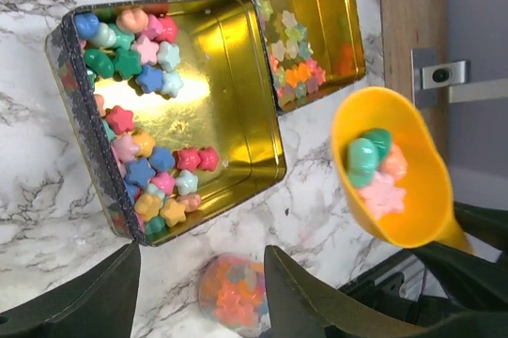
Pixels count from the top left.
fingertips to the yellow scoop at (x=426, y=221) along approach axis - 6 cm
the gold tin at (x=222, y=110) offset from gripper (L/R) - Right: 1 cm
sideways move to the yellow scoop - Right: 14 cm
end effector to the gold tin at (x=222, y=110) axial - 23 cm
